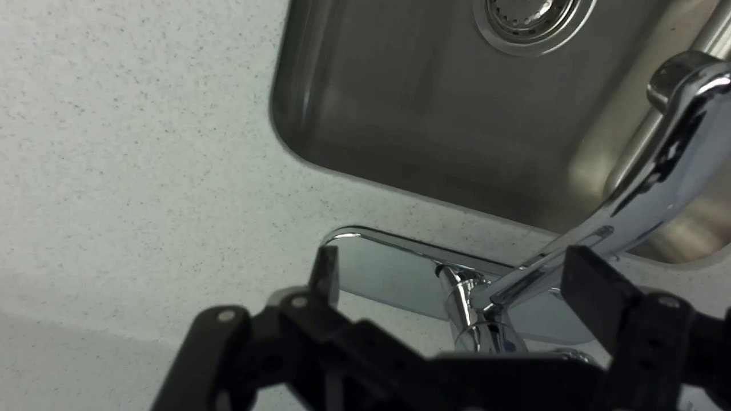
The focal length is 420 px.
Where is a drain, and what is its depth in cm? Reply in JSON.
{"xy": [526, 27], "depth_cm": 41.3}
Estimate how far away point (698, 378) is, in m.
0.114
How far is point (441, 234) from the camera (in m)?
0.327
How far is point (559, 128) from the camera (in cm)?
44.9
